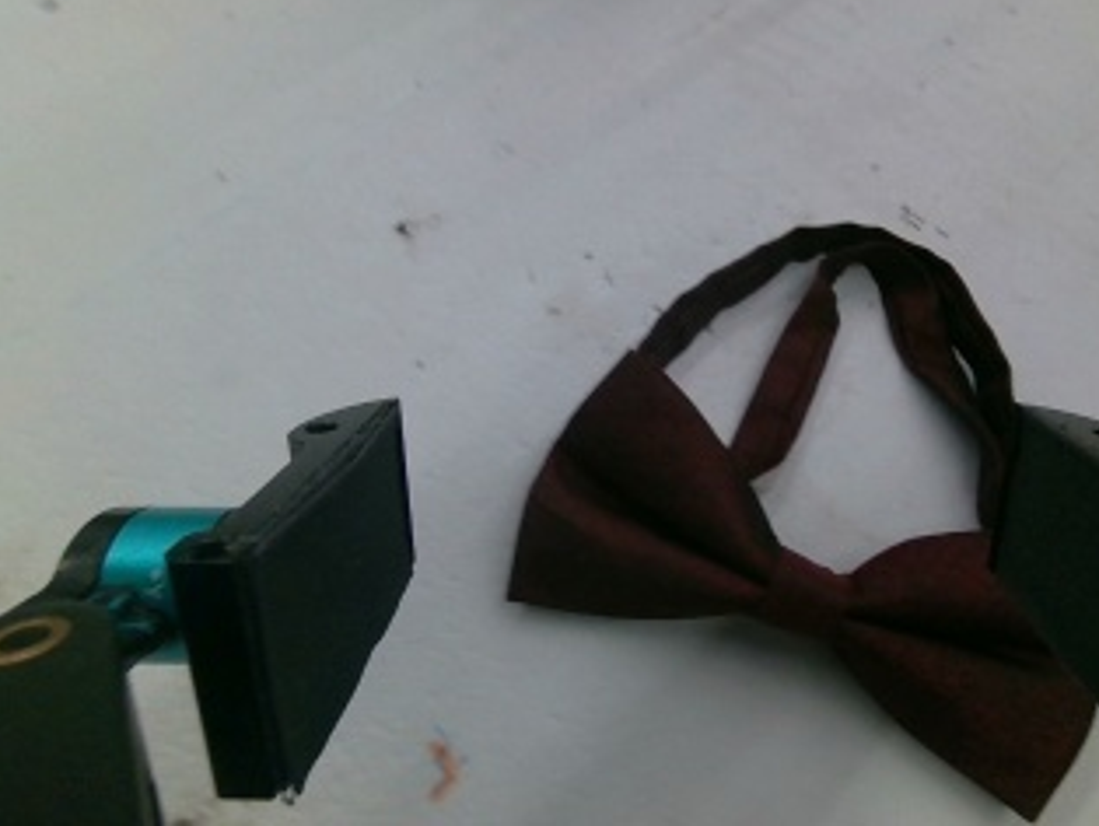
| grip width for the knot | 0.6 inches |
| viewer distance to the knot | 6.0 inches |
